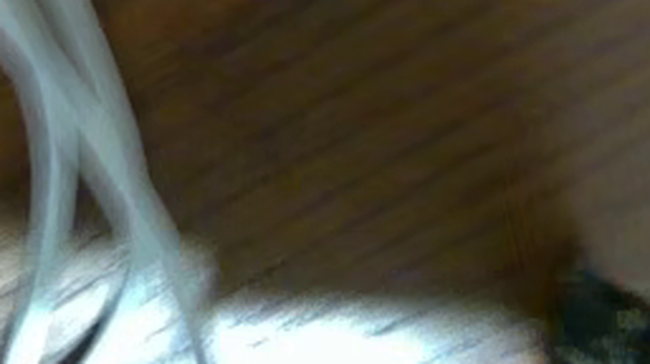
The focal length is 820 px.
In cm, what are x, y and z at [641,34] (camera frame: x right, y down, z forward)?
(3.2, -1.6, 9.1)

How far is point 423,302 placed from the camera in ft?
0.33

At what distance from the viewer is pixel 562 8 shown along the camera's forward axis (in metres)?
0.09

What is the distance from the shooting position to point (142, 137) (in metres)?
0.09

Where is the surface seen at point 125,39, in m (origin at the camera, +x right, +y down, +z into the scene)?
(-0.021, -0.015, 0.085)

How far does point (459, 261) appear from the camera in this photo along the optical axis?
0.326 ft

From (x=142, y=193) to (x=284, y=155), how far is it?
1.6 centimetres

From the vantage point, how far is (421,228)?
97 millimetres

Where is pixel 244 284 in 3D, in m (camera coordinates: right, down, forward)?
(-0.010, 0.012, 0.098)

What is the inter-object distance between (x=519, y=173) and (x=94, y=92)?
47 mm

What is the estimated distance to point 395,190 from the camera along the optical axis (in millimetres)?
95

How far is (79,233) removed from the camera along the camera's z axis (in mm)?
93

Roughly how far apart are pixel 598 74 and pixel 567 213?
16mm

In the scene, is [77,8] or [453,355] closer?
[77,8]

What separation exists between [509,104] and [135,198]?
1.66 inches

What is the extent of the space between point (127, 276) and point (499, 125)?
0.148 ft

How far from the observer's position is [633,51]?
0.302 feet

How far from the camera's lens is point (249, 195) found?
9.3 centimetres
